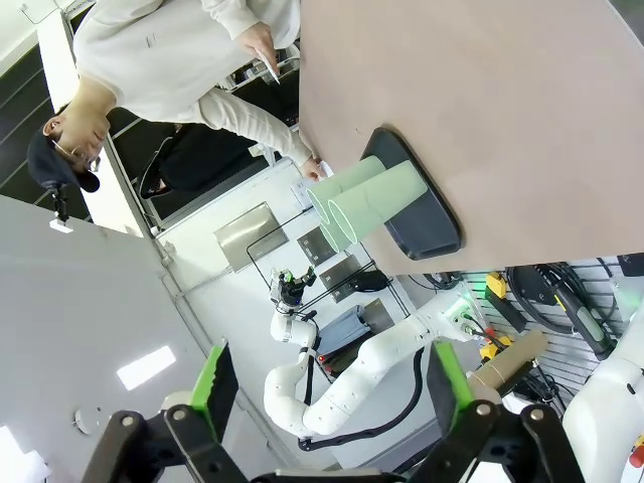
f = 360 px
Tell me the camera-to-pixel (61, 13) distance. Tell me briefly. That's 2.97m.
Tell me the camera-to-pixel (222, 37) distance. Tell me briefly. That's 0.76m.
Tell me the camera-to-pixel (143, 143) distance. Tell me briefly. That's 3.99m.
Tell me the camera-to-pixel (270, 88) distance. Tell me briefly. That's 2.37m.
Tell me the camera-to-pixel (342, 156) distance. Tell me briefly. That's 0.95m.
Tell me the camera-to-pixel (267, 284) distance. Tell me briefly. That's 4.47m.
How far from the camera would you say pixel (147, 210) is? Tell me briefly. I'd estimate 4.20m.
